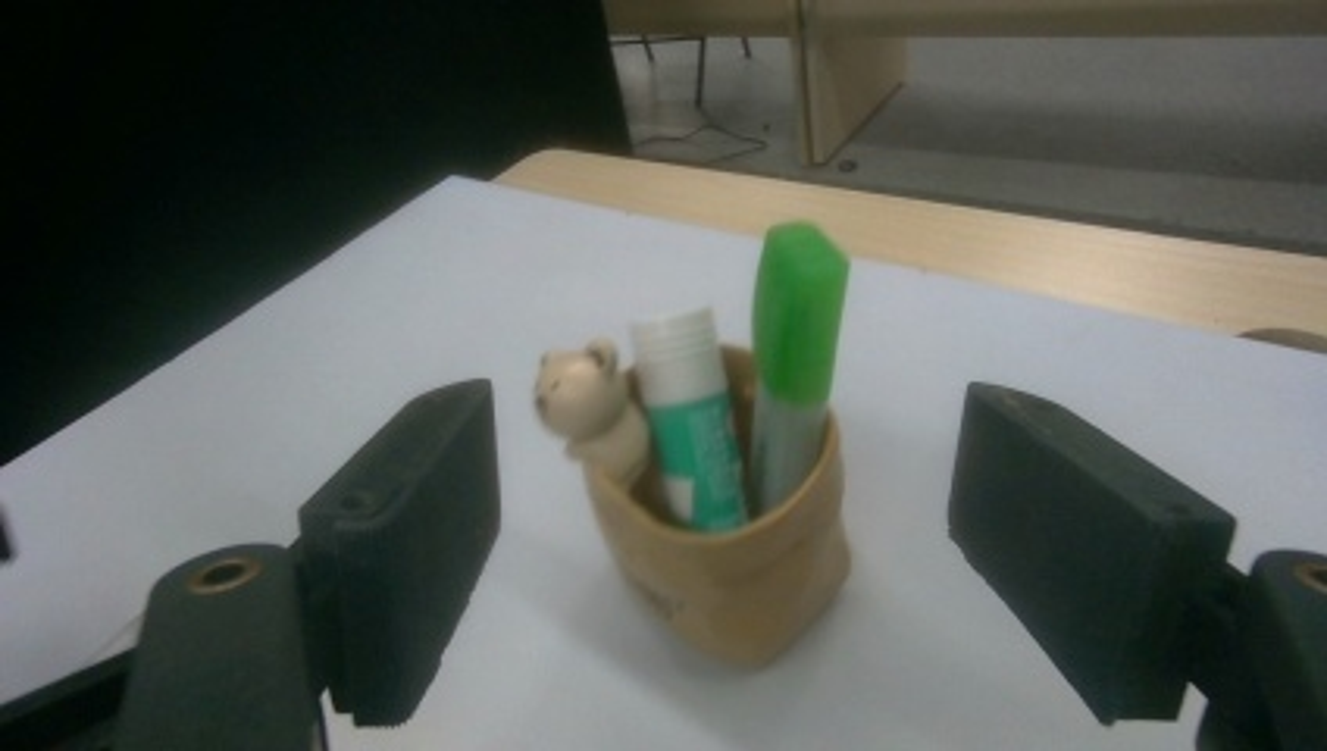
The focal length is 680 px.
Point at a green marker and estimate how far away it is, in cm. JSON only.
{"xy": [796, 336], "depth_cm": 16.0}
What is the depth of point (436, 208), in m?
0.517
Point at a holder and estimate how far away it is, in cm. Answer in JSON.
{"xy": [737, 571], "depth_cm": 17.6}
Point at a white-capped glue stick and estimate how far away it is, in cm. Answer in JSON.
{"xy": [693, 420], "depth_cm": 19.5}
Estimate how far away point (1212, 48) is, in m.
1.805
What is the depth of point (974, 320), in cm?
31.3
